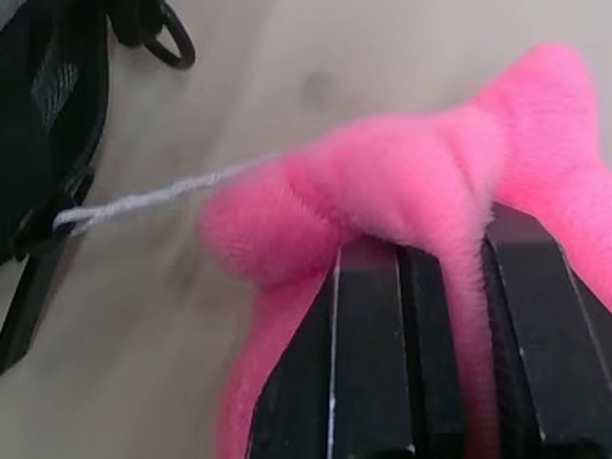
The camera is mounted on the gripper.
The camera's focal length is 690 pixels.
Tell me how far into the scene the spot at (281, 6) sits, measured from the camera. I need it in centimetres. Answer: 15.5 centimetres
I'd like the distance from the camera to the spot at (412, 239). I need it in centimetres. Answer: 7.4 centimetres
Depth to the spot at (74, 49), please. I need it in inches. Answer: 4.6 inches
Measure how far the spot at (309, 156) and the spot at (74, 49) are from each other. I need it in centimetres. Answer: 5.1 centimetres
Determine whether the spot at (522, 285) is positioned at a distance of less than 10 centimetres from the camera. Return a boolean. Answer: True
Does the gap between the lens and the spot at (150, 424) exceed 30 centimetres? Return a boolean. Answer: False
